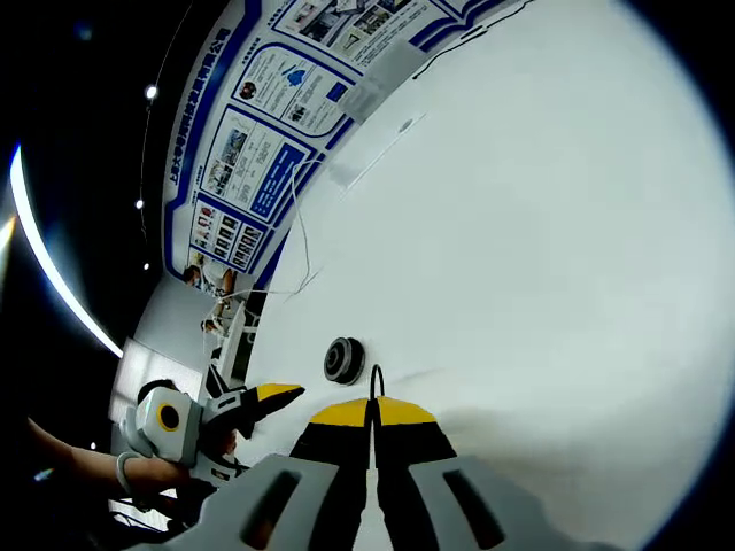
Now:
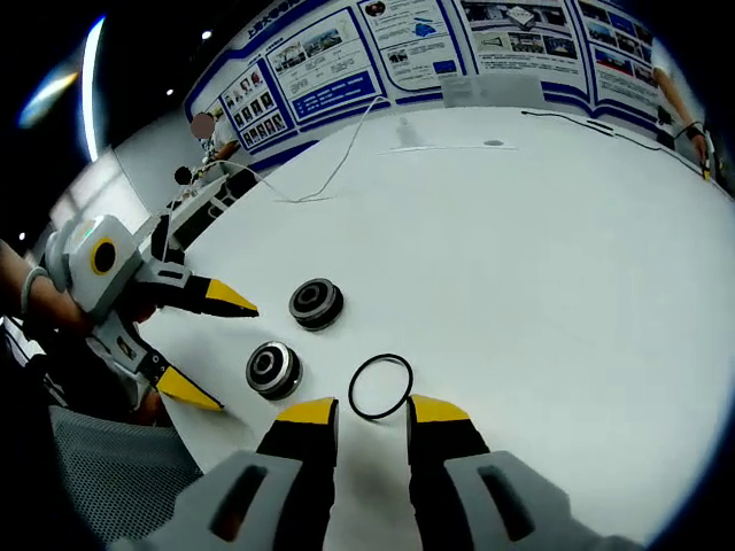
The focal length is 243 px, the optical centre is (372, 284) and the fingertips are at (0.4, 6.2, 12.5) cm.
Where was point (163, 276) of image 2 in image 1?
[222, 406]
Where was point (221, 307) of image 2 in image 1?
[275, 401]
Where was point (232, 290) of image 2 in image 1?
[276, 384]
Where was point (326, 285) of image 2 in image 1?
[340, 342]
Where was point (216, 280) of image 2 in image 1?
[262, 385]
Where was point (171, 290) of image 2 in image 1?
[233, 413]
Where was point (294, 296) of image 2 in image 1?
[325, 366]
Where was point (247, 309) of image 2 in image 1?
[294, 390]
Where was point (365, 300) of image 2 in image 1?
[380, 336]
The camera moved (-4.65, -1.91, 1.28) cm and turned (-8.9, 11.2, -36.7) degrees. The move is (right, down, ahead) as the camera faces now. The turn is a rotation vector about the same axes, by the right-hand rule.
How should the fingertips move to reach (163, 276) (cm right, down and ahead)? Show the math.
Same point in image 1: (222, 406)
Lens distortion: too large to triangulate
Estimated depth ~ 15.3 cm
Right of the camera ~ -18.0 cm
Down from the camera ~ -0.7 cm
From the fingertips = (right, down, depth) - fingertips = (-18.0, -0.7, 15.3) - (0.4, 6.2, 12.5) = (-18.4, -6.9, 2.8) cm
Would closing now pinch that exact spot? no
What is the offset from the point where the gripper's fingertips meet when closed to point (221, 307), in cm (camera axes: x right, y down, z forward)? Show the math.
Same point in image 1: (275, 401)
Lens distortion: too large to triangulate
Estimated depth ~ 16.7 cm
Right of the camera ~ -12.1 cm
Down from the camera ~ 1.8 cm
From the fingertips = (right, down, depth) - fingertips = (-12.1, 1.8, 16.7) - (0.4, 6.2, 12.5) = (-12.5, -4.4, 4.2) cm
Would closing now pinch that exact spot? no
